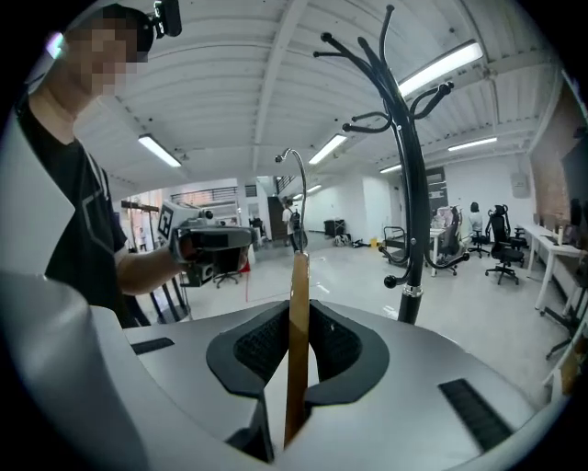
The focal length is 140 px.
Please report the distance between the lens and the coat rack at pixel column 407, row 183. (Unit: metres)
I'd say 0.24 m.
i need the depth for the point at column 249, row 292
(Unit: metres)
2.24 m from the camera.
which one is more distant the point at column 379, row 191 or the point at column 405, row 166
I think the point at column 379, row 191.
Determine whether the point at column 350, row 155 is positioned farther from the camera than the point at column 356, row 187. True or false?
False.
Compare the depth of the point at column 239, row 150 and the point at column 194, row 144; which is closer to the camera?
The point at column 194, row 144 is in front.
